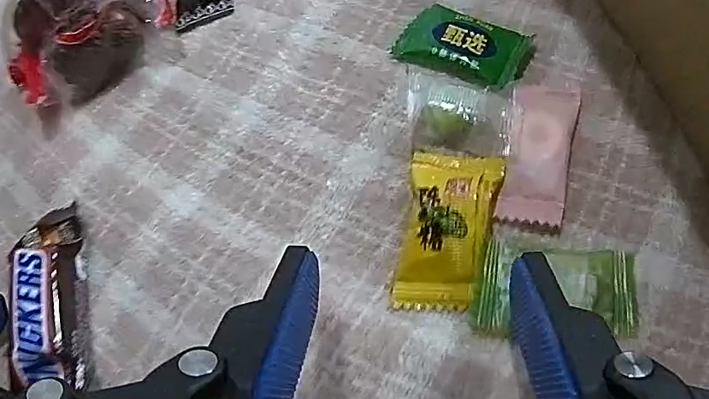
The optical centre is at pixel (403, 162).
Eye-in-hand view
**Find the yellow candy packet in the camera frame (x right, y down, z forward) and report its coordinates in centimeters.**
1.3, 1.7, 14.8

